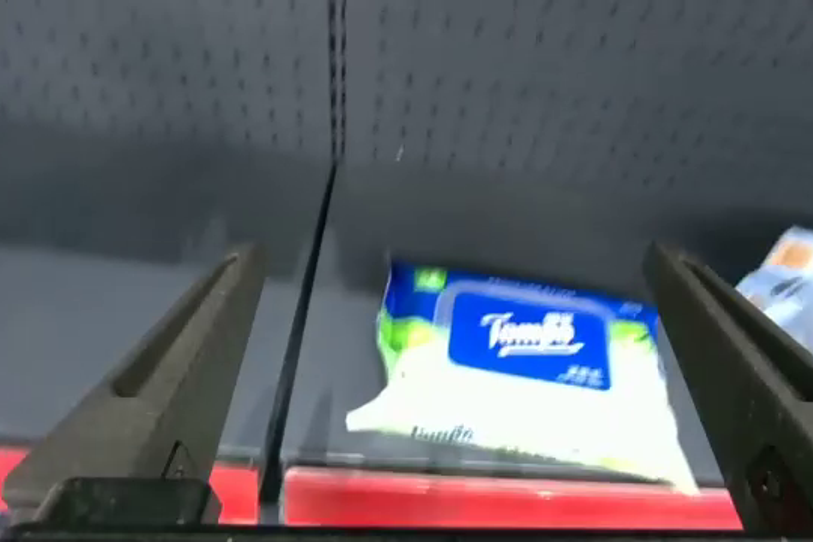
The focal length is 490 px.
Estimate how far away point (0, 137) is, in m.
0.45
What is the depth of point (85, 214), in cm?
39.4
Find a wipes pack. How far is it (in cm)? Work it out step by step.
Location: (523, 362)
Endpoints: (378, 344), (665, 397)
Span in pixels = sqrt((665 - 378)**2 + (397 - 344)**2) = 292 px
Physical span ~ 17.4 cm
Depth = focal length * physical span / span in pixels = 490 * 17.4 / 292 = 29.2 cm
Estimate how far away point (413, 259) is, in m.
0.40
